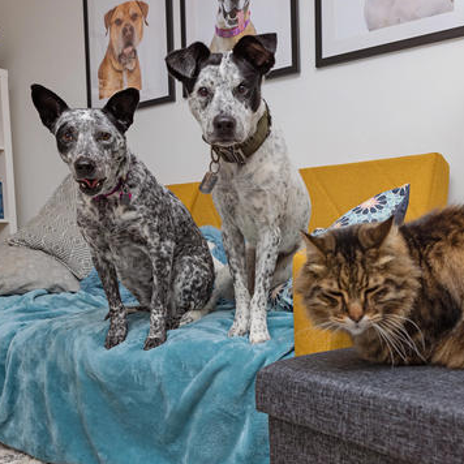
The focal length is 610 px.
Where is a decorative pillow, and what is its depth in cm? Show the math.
Pixel: (351, 218)
Edge pixels: (270, 301), (408, 184)
Size in the image = sqrt((408 - 270)^2 + (301 - 184)^2) = 181 px
True size ≈ 38.4 cm
Distance from the camera = focal length * true size / size in the image = 610 * 38.4 / 181 = 129.4 cm
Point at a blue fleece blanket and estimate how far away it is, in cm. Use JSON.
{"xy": [111, 400], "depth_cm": 133.6}
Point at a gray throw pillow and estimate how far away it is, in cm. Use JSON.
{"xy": [18, 273], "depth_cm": 198.3}
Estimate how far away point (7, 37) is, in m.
2.884
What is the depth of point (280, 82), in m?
2.064
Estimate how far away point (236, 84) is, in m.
1.241
